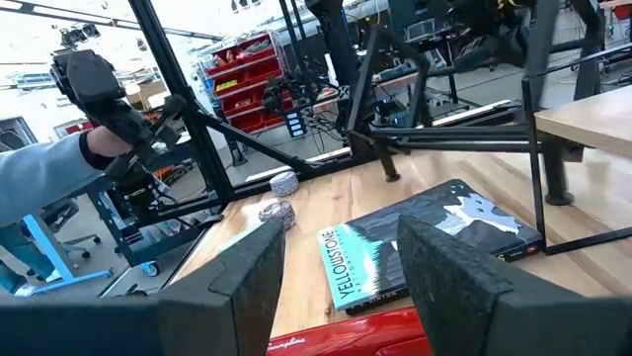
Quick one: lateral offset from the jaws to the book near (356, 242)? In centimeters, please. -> 4.1 centimeters to the right
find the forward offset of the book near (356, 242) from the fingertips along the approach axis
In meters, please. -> 0.252 meters
